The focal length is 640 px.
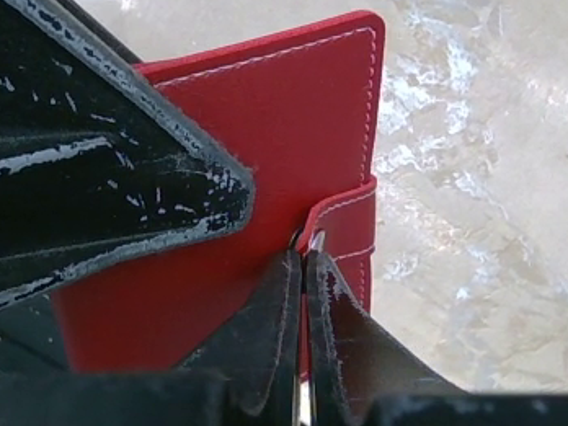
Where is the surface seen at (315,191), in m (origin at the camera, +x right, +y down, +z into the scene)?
(0.007, -0.005, 0.146)

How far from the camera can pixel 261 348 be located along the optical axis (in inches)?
3.54

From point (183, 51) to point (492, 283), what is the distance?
0.788 ft

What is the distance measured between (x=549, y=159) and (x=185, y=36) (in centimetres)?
24.0

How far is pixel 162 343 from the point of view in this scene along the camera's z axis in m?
0.145

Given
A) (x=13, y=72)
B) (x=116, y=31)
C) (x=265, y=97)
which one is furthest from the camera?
(x=116, y=31)

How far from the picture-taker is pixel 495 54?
0.393 meters

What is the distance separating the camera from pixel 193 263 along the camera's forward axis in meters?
0.138

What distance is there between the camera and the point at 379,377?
7.9 cm

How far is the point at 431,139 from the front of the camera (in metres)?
0.394

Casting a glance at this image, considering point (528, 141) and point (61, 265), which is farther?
point (528, 141)

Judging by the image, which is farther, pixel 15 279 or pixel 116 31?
pixel 116 31

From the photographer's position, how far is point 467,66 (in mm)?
391

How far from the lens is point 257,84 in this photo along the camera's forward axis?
4.85 inches

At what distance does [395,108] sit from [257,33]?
0.095 metres

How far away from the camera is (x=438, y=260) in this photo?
15.89 inches

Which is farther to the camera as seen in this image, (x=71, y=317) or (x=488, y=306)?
(x=488, y=306)

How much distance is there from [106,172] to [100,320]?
0.131 ft

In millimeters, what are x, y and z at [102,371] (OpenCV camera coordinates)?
(-39, 34, 142)

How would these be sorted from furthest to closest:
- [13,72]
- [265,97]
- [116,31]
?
1. [116,31]
2. [265,97]
3. [13,72]

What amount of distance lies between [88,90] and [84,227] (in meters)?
0.024

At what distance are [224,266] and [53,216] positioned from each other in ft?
0.150

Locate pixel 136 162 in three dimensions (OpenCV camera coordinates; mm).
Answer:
(-25, -9, 111)
